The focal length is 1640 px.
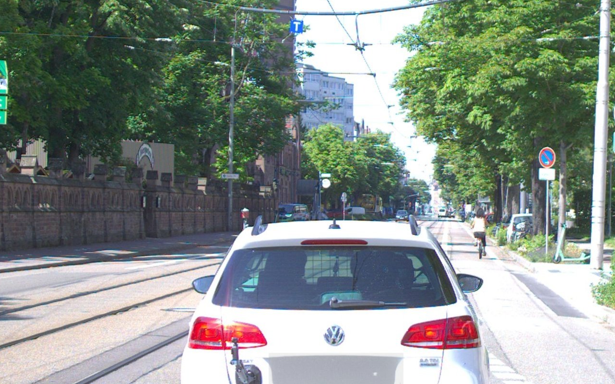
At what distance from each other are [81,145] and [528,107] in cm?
2254

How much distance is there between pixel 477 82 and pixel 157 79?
14.2m

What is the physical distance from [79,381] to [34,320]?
720 centimetres

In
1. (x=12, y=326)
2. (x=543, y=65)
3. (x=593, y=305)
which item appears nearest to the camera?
(x=12, y=326)

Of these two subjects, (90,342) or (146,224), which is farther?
(146,224)

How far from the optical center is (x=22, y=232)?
156ft

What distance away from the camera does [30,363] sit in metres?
15.8

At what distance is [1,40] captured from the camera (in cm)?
4591

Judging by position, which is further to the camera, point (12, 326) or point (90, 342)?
point (12, 326)

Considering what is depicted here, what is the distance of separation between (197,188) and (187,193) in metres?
2.91

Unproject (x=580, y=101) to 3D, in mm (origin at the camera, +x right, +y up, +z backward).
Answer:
(8266, 2716, -49681)

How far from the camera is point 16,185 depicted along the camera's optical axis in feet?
156

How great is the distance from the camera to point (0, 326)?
67.0ft

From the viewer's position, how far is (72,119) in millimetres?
66410

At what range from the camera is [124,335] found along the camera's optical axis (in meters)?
19.1

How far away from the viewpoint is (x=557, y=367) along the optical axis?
16286 mm

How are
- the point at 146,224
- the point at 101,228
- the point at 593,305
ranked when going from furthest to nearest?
the point at 146,224
the point at 101,228
the point at 593,305

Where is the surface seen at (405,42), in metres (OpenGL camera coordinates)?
(3.64, 5.53, -61.21)

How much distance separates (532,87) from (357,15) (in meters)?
8.88

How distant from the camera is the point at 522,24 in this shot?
49585 mm

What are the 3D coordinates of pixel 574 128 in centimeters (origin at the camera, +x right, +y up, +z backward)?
(811, 191, -4971)

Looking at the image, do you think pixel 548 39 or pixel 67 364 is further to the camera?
pixel 548 39

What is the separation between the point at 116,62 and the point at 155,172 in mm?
5289
